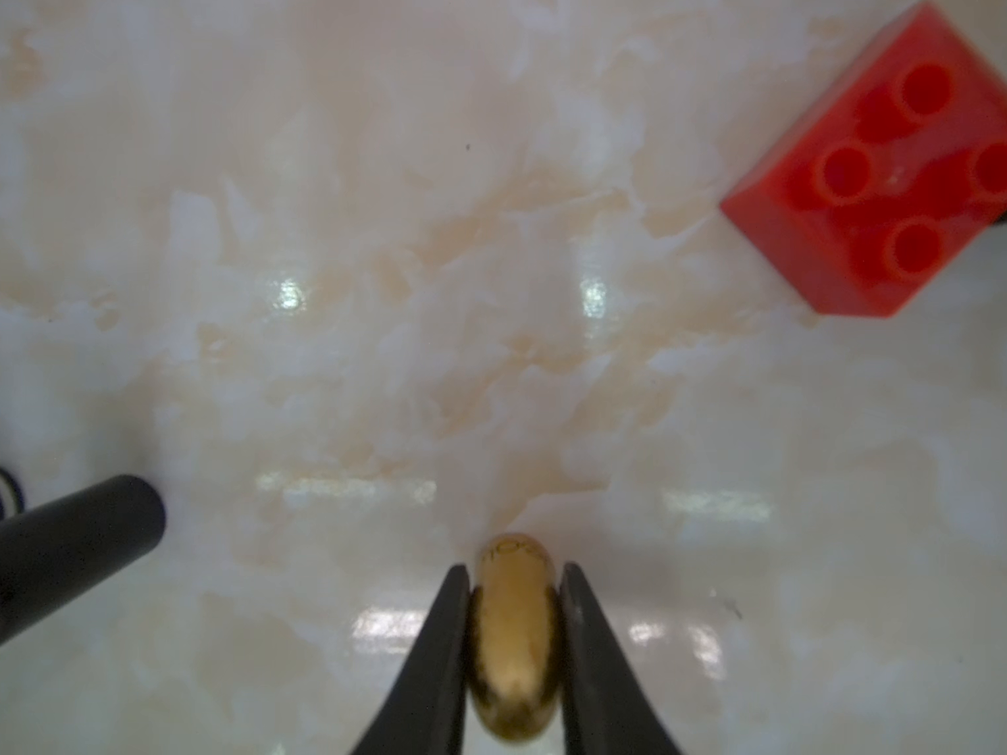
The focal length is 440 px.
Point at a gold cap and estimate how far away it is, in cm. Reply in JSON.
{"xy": [516, 648], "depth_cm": 7.5}
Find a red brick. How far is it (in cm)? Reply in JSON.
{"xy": [888, 170], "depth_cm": 7.6}
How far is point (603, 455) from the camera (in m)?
0.101
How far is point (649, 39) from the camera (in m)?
0.094
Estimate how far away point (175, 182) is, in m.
0.104
